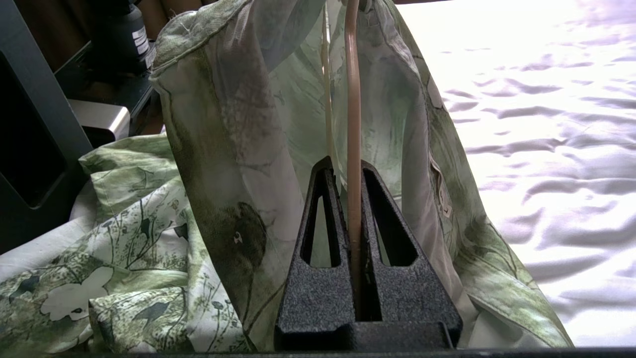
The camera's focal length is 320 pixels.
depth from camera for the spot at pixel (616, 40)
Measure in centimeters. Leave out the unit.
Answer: 51.8
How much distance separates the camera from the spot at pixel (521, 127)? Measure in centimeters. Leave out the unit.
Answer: 39.8
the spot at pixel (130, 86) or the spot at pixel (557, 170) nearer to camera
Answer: spot at pixel (557, 170)
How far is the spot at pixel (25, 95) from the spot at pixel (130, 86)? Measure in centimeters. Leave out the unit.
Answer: 25.7
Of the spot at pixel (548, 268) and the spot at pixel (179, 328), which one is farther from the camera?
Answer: spot at pixel (548, 268)
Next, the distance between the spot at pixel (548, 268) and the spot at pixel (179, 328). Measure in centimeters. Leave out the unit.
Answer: 29.3
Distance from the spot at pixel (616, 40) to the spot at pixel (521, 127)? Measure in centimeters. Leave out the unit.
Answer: 30.8
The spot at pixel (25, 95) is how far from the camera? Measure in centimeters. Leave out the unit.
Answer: 29.5
